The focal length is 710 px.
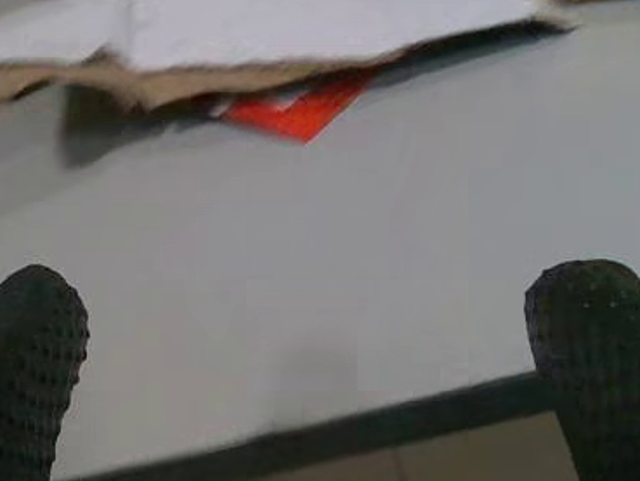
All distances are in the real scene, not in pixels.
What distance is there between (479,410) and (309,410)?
4.0cm

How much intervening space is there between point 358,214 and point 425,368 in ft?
0.20

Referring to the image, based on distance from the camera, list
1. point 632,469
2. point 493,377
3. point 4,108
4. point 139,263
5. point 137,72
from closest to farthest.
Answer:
point 632,469, point 493,377, point 139,263, point 137,72, point 4,108

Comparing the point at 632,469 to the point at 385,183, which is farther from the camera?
the point at 385,183

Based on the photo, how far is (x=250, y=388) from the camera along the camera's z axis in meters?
0.18

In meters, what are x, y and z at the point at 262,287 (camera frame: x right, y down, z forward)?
(-0.017, 0.014, 0.203)

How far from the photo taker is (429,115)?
0.808 ft

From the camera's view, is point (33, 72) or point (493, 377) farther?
point (33, 72)

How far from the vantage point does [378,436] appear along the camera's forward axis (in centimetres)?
17.1

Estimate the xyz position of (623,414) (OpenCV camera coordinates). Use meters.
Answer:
(0.033, 0.019, 0.080)

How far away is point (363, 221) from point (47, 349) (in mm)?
138

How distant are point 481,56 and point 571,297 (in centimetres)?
19.2

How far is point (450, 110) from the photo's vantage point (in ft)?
0.81

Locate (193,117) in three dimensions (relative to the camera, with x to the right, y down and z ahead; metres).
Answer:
(-0.052, -0.050, 0.286)

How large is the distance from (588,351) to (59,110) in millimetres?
295

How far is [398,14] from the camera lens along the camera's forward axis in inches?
11.27

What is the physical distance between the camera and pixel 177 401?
0.584 feet

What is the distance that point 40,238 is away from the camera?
248mm

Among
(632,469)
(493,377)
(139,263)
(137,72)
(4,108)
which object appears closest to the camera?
(632,469)

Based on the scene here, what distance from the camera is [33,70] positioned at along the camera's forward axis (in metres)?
0.27

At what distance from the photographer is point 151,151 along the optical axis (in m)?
0.28

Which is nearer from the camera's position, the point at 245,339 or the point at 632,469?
the point at 632,469

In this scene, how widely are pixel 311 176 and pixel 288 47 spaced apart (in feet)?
0.23
